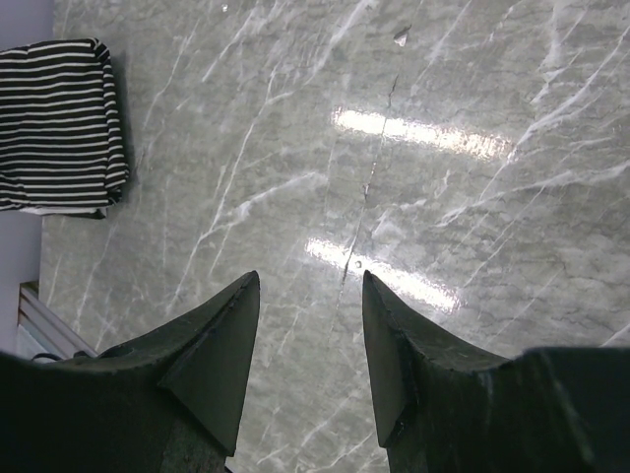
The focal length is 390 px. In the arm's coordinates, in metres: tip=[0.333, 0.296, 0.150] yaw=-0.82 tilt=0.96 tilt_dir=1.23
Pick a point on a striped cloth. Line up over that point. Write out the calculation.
Striped cloth: at (62, 155)
Spot straight below the gripper: (427, 252)
Error right in the image ≈ -0.407 m
Error up in the image ≈ 0.093 m
Image right, in the arm's axes = (cos(yaw), sin(yaw)) = (cos(-0.82), sin(-0.82)) = (0.682, -0.731)
Image up, in the arm's axes = (-sin(yaw), cos(yaw)) = (0.731, 0.682)
Move = error right × image right + error up × image up = -0.407 × (0.682, -0.731) + 0.093 × (0.731, 0.682) = (-0.210, 0.361) m
Target = tip + move = (0.333, 0.296) + (-0.210, 0.361) = (0.123, 0.657) m
Length of the move = √((-0.210)² + 0.361²) = 0.418 m
Lined up to begin with (within 0.02 m)? 0.418 ≥ 0.02, so no
